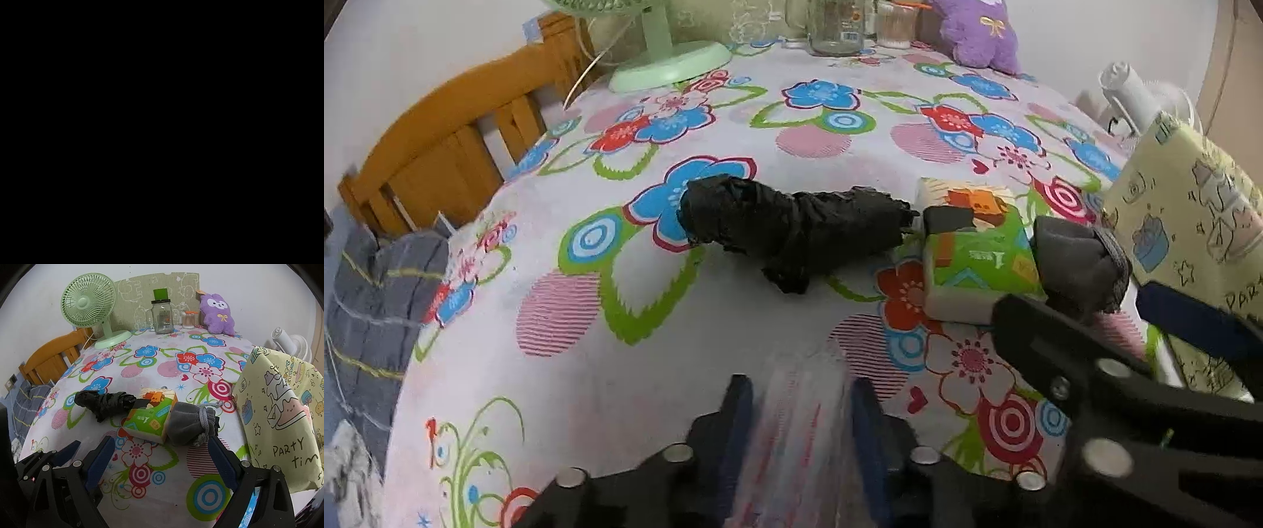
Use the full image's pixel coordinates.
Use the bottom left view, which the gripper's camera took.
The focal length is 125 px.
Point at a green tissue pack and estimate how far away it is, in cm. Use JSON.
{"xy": [150, 415], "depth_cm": 15.0}
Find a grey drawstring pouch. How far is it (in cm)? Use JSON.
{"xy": [188, 424], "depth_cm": 12.9}
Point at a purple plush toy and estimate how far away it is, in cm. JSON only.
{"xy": [218, 314], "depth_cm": 35.6}
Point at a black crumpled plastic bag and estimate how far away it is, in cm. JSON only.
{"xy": [105, 403], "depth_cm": 17.5}
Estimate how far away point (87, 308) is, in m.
0.260
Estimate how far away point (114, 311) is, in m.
0.451
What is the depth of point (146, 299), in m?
0.420
